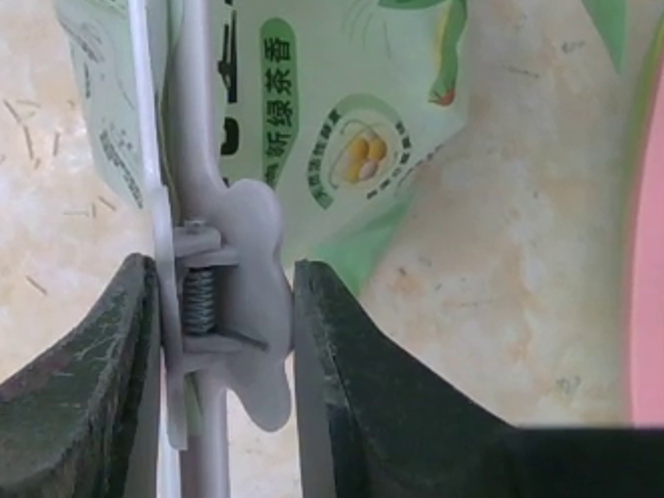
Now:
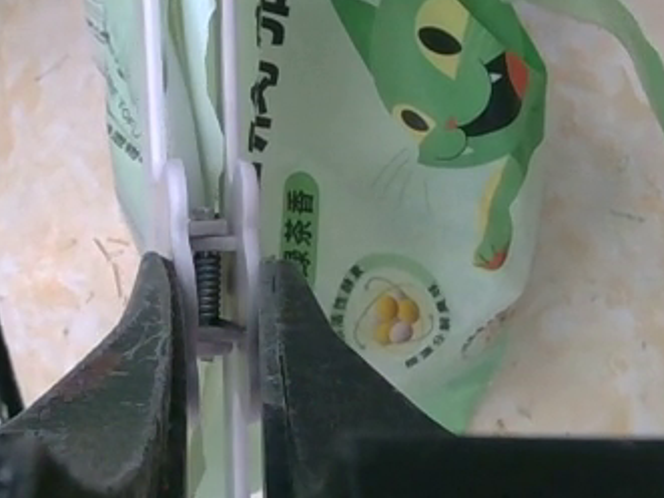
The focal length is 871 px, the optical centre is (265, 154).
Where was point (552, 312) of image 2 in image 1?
[452, 165]
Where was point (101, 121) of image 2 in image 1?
out of view
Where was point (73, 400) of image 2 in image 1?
on the gripper
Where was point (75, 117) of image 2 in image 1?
out of view
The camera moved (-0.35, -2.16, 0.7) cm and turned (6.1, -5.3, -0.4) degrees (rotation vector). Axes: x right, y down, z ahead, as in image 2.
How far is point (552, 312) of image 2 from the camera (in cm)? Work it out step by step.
Same point in image 1: (452, 165)
Lens distortion: small
With the camera's turn undone = (452, 165) rotated by (-6.1, 5.3, 0.4) degrees = (540, 261)
Parallax in y = 261 - 312 = -51 px
Pixels from centre = 261 - 154 = 107 px
Depth = (focal length × move down - pixels from centre × move ahead) / parallax = (871 × (-2.16) - 107 × 0.7) / (-51) = (-1881.36 - 74.9) / (-51) = -1956.26 / (-51) = 38.4 cm
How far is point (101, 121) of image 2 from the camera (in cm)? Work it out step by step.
Same point in image 1: out of view, so can't triangulate
Depth ≈ 40.8 cm
